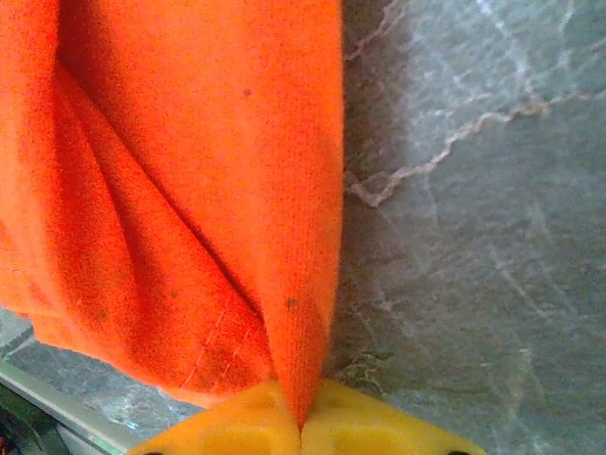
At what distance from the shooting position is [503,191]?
58mm

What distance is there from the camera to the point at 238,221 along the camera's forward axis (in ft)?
0.260

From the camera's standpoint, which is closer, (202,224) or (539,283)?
(539,283)

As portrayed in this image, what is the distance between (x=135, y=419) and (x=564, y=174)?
0.176 meters

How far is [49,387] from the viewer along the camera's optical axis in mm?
233

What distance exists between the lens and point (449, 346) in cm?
7.4

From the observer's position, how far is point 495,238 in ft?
0.201

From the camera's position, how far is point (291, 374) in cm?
7.6

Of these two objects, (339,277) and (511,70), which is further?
(339,277)

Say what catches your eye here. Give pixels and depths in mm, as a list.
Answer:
- orange t-shirt (158,127): 81 mm

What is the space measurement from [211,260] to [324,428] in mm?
37

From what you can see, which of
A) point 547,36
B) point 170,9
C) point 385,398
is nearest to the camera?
point 547,36

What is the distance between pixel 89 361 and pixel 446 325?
155mm

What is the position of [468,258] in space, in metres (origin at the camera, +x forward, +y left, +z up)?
(0.065, -0.023, -0.004)

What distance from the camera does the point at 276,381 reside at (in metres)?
0.088

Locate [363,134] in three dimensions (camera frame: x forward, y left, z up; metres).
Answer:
(0.066, -0.009, 0.013)

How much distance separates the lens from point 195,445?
0.218 ft

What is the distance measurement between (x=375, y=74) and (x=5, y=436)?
35.9 centimetres
